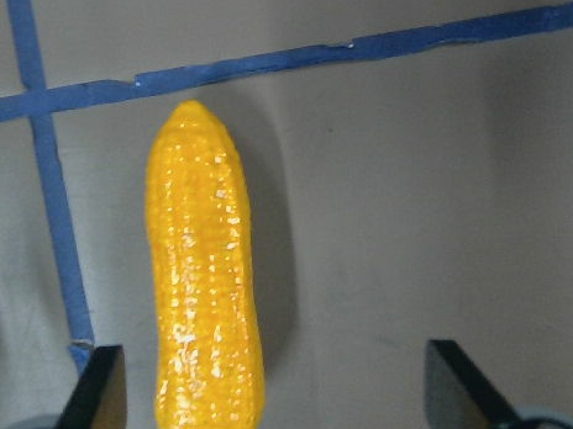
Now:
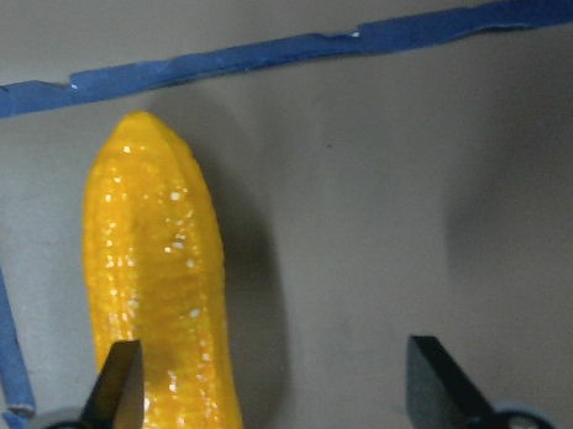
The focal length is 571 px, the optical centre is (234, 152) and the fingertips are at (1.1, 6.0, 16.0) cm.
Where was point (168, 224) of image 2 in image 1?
[213, 181]
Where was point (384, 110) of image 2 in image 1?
[371, 103]
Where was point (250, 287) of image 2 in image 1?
[270, 240]
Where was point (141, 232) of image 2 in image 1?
[193, 185]
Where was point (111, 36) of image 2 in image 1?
[168, 46]
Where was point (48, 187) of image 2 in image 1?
[114, 162]
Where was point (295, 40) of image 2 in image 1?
[306, 49]
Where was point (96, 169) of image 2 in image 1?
[160, 140]
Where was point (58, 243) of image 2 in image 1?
[120, 206]
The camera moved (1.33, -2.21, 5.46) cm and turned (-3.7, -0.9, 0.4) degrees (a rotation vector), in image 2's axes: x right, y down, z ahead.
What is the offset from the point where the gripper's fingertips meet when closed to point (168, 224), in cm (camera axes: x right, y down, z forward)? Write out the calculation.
Same point in image 1: (213, 181)
Lens distortion: small
Corrected for the turn = (213, 181) rotated by (3.7, 0.9, -0.4) degrees = (222, 144)
Shift in y = 144 - 224 = -80 px
Pixels from centre = 144 - 152 = -8 px
Depth = (focal length * move down - pixels from centre * move ahead) / shift = (571 * (-2.21) - (-8) * 5.46) / (-80) = (-1261.91 - (-43.68)) / (-80) = -1218.23 / (-80) = 15.2 cm
Right of the camera = (x - centre x) * depth / focal length = (168 - 234) * 15.2 / 571 = -1.8 cm
Down from the camera = (y - centre y) * depth / focal length = (224 - 152) * 15.2 / 571 = 1.9 cm
Offset = (right, down, depth) - fingertips = (-1.8, 1.9, 15.2) - (1.1, 6.0, 16.0) = (-2.9, -4.1, -0.8) cm
Between the fingers? no
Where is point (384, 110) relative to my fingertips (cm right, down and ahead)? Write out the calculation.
Same point in image 1: (371, 103)
Lens distortion: small
Corrected for the turn = (371, 103) rotated by (3.7, 0.9, -0.4) degrees = (381, 64)
Shift in y = 64 - 110 = -46 px
Pixels from centre = 64 - 152 = -88 px
Depth = (focal length * move down - pixels from centre * move ahead) / shift = (571 * (-2.21) - (-88) * 5.46) / (-46) = (-1261.91 - (-480.48)) / (-46) = -781.43 / (-46) = 17.0 cm
Right of the camera = (x - centre x) * depth / focal length = (384 - 234) * 17.0 / 571 = 4.5 cm
Down from the camera = (y - centre y) * depth / focal length = (110 - 152) * 17.0 / 571 = -1.3 cm
Offset = (right, down, depth) - fingertips = (4.5, -1.3, 17.0) - (1.1, 6.0, 16.0) = (3.4, -7.3, 1.0) cm
Between the fingers? no
